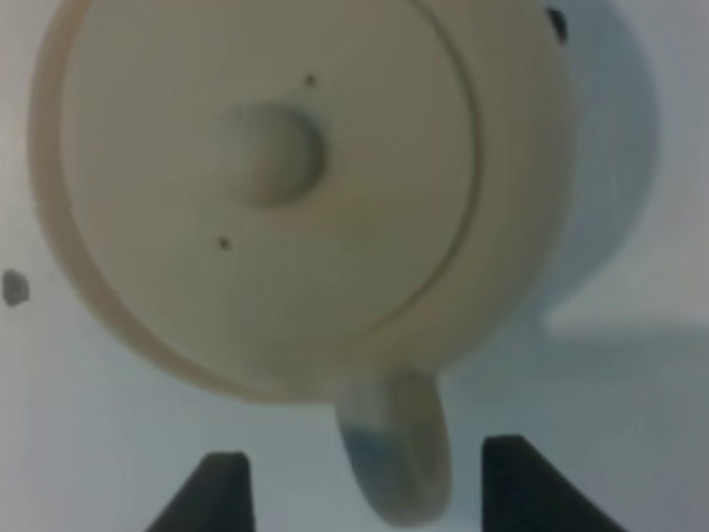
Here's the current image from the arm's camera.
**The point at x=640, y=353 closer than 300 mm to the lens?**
yes

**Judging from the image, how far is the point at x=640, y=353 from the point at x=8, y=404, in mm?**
149 mm

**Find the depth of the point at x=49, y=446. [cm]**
20.2 cm

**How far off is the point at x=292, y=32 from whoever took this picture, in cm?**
12.3 cm

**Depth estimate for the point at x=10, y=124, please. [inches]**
7.5 in

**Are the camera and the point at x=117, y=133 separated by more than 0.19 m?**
no

